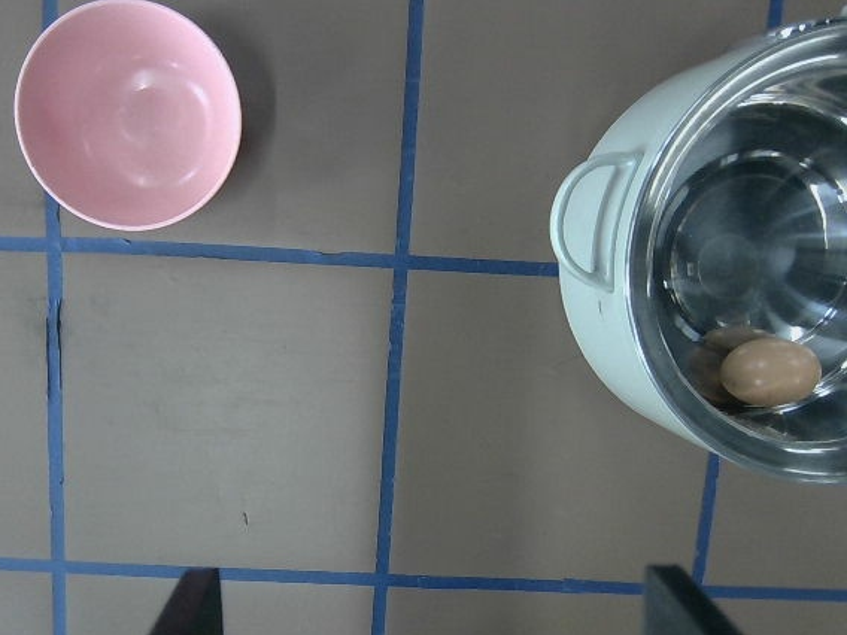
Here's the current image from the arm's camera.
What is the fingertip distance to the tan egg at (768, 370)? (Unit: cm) 35.2 centimetres.
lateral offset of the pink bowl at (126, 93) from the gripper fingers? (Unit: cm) 17.6 centimetres left.
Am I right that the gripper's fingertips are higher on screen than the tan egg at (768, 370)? No.
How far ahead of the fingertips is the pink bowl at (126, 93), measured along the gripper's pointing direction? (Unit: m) 0.314 metres.
